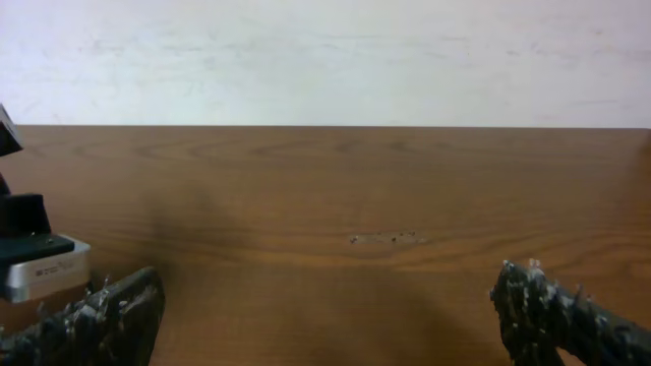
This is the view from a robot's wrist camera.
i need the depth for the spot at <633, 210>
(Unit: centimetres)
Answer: Roughly 38 cm
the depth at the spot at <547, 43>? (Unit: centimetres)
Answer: Roughly 52 cm
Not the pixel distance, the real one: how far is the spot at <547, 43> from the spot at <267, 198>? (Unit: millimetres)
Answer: Roughly 498 mm
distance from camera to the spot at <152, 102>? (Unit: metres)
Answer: Roughly 0.60 m
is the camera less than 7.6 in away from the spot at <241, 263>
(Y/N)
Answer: N
